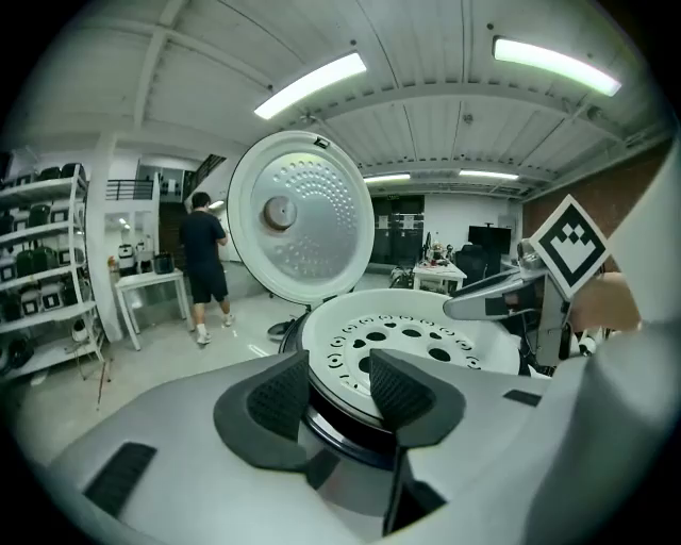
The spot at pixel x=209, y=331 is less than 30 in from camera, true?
nope

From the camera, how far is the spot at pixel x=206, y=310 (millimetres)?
2132 mm

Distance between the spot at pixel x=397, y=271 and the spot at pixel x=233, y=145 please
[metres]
4.112 m

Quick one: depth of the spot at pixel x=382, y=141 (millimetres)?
2287 mm

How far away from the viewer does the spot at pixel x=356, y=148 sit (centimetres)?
259.3 cm

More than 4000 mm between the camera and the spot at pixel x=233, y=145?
nope

